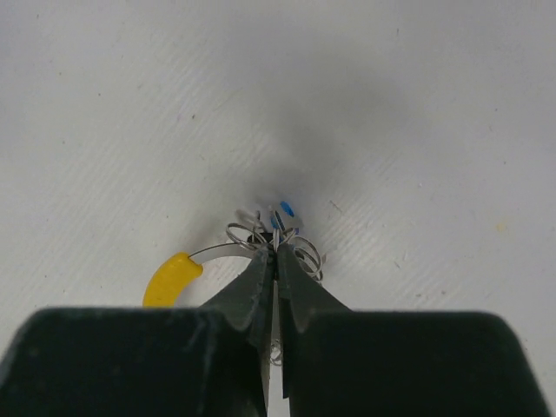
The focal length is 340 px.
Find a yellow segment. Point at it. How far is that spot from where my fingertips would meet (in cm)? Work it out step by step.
Where the fingertips would meet: pixel (276, 251), depth ≈ 14.9 cm
Yellow segment: pixel (178, 271), depth ≈ 22.2 cm
Ahead = object depth - fingertip depth = 22.2 - 14.9 = 7.3 cm
Right of the fingertips ≈ -6.5 cm
Down from the fingertips ≈ 2.2 cm
Distance = √(ahead² + right² + down²) = √(7.3² + (-6.5)² + 2.2²) = 10.0 cm
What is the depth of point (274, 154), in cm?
21.8
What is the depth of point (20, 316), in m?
0.246
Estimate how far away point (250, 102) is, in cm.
21.2
